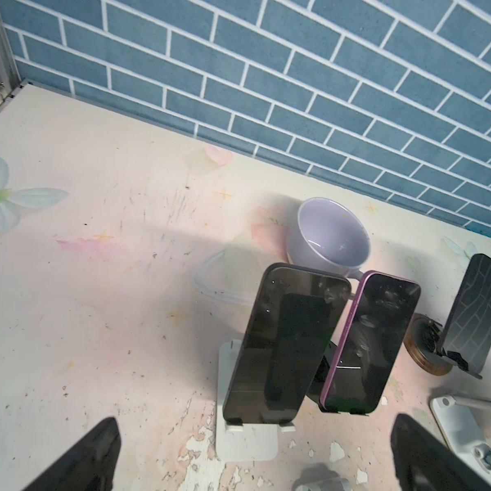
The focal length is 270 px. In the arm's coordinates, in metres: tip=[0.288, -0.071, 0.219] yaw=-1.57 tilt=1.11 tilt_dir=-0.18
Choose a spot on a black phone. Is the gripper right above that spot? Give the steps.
Black phone: pixel (300, 299)
Going straight down, the gripper lands at: (170, 461)
Error right in the image: about 0.062 m
Error up in the image: about 0.088 m
Image right, in the arm's axes = (cos(yaw), sin(yaw)) = (cos(-1.57), sin(-1.57)) = (0.001, -1.000)
Image up, in the arm's axes = (-sin(yaw), cos(yaw)) = (1.000, 0.001)
Move = error right * image right + error up * image up = 0.062 * (0.001, -1.000) + 0.088 * (1.000, 0.001) = (0.088, -0.062) m
Target = tip + move = (0.288, -0.071) + (0.088, -0.062) = (0.376, -0.133) m
Distance to move = sqrt(0.088^2 + (-0.062)^2) = 0.108 m
Lined up (within 0.02 m)? 0.108 >= 0.02, so no
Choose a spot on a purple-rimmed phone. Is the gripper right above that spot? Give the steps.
Purple-rimmed phone: pixel (388, 295)
Going straight down, the gripper lands at: (170, 461)
Error right in the image: about 0.177 m
Error up in the image: about 0.124 m
Image right, in the arm's axes = (cos(yaw), sin(yaw)) = (cos(-1.57), sin(-1.57)) = (0.001, -1.000)
Image up, in the arm's axes = (-sin(yaw), cos(yaw)) = (1.000, 0.001)
Move = error right * image right + error up * image up = 0.177 * (0.001, -1.000) + 0.124 * (1.000, 0.001) = (0.124, -0.177) m
Target = tip + move = (0.288, -0.071) + (0.124, -0.177) = (0.412, -0.248) m
Distance to move = sqrt(0.124^2 + (-0.177)^2) = 0.216 m
Lined up (within 0.02 m)? 0.216 >= 0.02, so no
